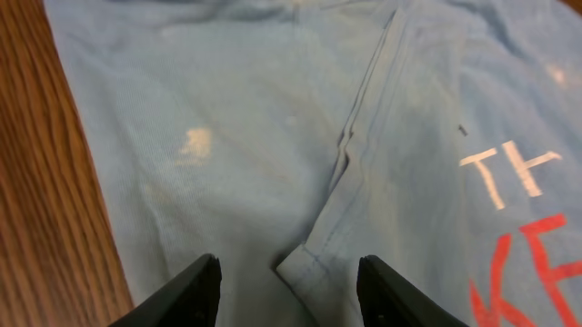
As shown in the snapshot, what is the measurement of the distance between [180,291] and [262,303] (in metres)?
0.057

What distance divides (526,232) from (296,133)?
13.0 centimetres

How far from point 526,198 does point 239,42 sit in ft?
0.584

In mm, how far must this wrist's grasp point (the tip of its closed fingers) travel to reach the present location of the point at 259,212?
38

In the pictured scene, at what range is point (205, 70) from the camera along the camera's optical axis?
0.490 feet

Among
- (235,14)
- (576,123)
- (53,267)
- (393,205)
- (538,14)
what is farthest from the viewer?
(538,14)

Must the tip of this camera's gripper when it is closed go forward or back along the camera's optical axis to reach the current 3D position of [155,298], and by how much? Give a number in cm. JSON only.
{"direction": "back", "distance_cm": 3.1}

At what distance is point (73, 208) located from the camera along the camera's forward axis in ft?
0.386

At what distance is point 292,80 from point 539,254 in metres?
0.155

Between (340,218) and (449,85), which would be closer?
(340,218)

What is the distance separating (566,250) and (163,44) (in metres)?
0.233

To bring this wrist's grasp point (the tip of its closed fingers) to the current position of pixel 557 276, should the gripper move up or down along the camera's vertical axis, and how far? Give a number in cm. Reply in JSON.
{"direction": "down", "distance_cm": 2.2}

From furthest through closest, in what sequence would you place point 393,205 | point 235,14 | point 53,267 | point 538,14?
point 538,14
point 235,14
point 393,205
point 53,267

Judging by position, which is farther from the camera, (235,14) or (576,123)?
(576,123)

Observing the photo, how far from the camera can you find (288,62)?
0.161 metres

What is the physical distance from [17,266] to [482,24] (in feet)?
0.960

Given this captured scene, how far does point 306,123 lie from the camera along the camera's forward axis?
0.489 feet

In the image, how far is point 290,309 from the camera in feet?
0.385

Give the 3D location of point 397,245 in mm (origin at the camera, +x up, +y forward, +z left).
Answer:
(-38, 135, -50)

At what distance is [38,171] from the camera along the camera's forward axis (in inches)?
4.75

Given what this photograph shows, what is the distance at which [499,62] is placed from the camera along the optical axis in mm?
200

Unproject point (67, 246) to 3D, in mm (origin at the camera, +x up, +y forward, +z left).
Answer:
(-32, 112, 85)

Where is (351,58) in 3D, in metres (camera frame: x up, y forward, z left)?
(0.061, 0.172, -0.037)

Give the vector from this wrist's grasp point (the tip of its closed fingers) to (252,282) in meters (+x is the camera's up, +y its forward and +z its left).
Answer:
(-0.013, 0.023, 0.014)

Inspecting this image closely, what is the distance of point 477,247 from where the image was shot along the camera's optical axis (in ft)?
0.470

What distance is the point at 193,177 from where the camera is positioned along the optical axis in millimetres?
128

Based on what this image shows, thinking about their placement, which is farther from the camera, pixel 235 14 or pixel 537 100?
pixel 537 100
